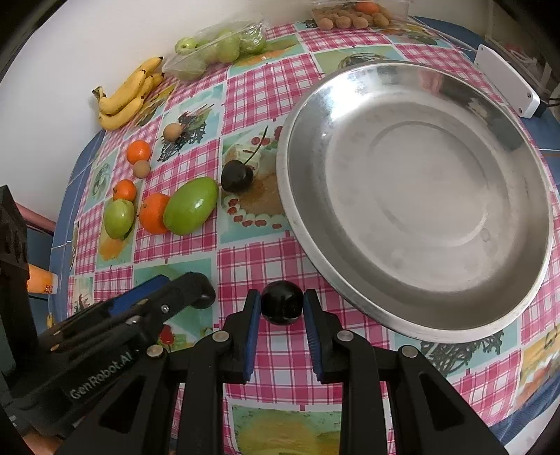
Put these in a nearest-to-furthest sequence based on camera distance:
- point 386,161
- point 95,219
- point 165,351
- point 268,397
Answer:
1. point 165,351
2. point 268,397
3. point 386,161
4. point 95,219

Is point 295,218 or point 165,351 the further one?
point 295,218

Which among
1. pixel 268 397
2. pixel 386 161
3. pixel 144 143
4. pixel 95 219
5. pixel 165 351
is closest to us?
pixel 165 351

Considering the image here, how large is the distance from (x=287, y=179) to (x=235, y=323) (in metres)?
0.09

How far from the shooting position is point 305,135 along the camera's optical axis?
0.508 feet

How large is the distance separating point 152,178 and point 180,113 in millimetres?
113

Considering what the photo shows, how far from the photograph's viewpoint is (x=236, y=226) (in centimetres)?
17.4

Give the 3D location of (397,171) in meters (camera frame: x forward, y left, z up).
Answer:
(0.145, -0.090, 0.044)

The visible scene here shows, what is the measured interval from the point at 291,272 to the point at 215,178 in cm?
11.7

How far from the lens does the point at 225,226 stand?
0.582ft

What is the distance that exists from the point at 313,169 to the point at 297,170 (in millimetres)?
19

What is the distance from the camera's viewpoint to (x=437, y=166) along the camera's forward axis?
0.14m

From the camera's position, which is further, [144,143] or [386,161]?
[144,143]

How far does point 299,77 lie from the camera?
21.1cm

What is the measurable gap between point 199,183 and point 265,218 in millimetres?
64

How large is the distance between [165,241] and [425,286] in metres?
0.23

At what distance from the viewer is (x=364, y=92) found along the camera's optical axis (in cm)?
16.3

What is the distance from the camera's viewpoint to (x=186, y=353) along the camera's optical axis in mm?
66

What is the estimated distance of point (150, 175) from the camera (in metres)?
0.24

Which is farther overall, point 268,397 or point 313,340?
point 268,397

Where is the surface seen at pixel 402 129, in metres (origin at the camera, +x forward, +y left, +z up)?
(0.154, -0.108, 0.088)

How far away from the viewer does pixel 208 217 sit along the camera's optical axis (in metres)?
0.19

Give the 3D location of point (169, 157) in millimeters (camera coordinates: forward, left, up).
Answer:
(238, 139, 91)
